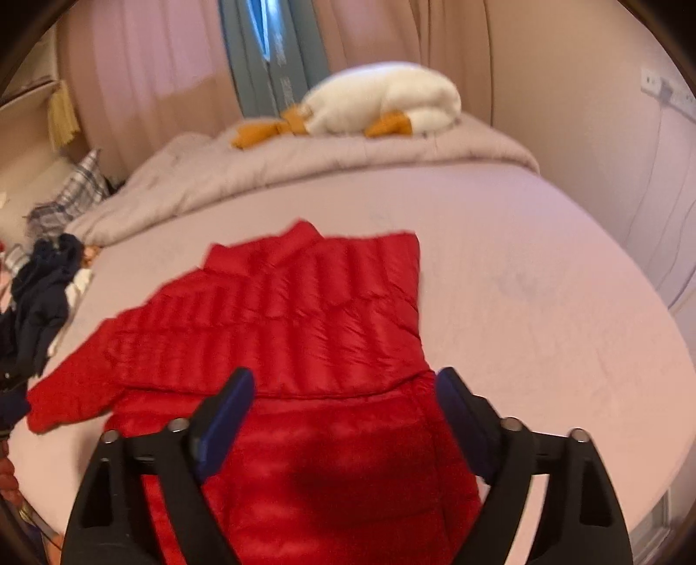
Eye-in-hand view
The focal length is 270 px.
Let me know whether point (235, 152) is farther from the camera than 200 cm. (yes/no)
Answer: no
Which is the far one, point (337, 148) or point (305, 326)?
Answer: point (337, 148)
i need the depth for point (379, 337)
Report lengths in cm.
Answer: 21.0 cm
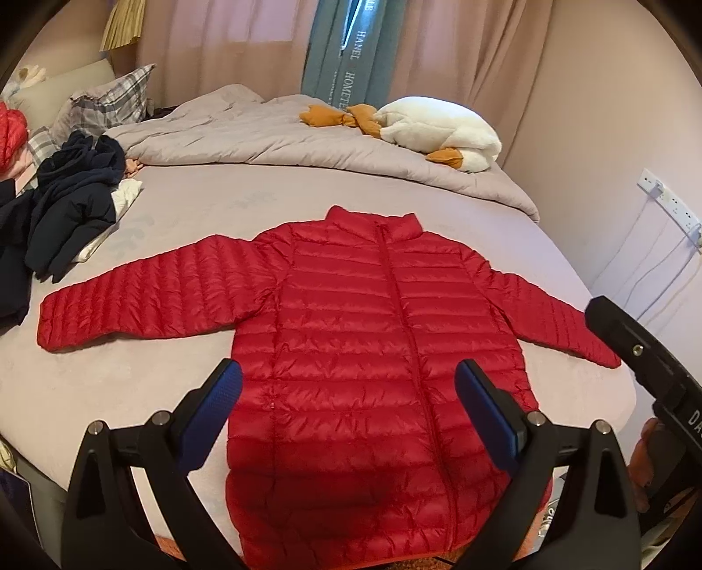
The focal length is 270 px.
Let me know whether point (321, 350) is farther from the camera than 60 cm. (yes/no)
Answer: no
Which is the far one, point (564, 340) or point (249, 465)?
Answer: point (564, 340)
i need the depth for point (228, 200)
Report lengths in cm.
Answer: 52.4 cm
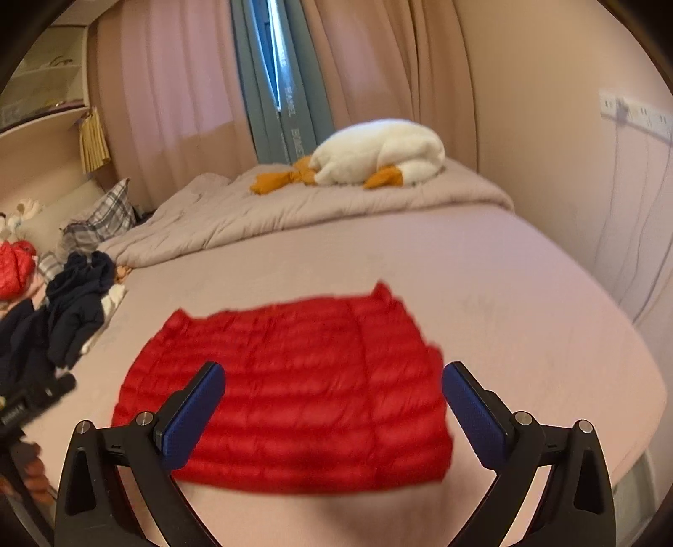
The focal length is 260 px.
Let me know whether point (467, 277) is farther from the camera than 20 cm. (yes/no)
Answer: yes
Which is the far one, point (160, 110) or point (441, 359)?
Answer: point (160, 110)
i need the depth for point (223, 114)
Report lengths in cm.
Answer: 108.9 cm
